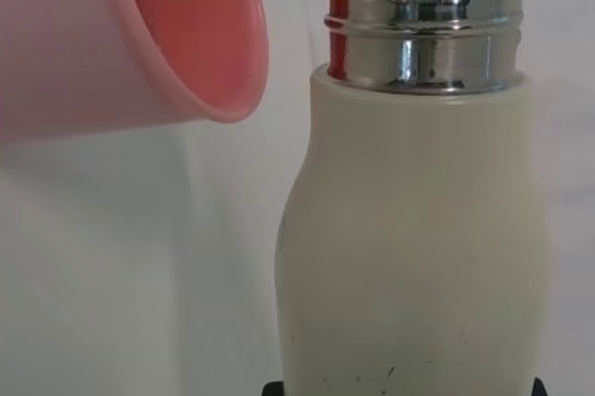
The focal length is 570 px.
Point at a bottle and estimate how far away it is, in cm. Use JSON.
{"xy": [412, 248], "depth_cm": 11.0}
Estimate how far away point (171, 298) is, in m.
0.242
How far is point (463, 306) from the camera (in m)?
0.115
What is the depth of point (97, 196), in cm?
21.1
